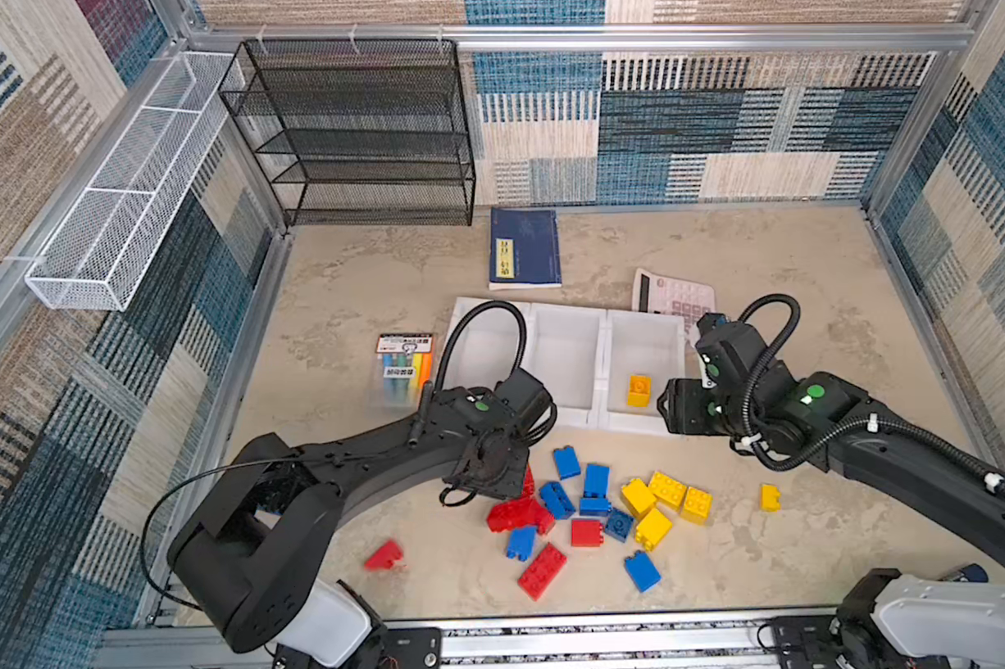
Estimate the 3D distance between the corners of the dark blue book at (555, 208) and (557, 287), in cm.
18.4
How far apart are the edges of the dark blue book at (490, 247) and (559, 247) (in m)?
0.13
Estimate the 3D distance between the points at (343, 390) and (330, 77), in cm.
51.4
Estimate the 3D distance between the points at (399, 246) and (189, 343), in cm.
38.2
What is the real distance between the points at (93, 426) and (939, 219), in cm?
129.7
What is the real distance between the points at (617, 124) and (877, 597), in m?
0.80
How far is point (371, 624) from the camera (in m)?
0.65
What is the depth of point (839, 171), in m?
1.21
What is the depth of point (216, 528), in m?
0.46
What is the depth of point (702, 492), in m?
0.84
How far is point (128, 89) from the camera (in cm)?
83.7
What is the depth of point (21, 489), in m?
0.67
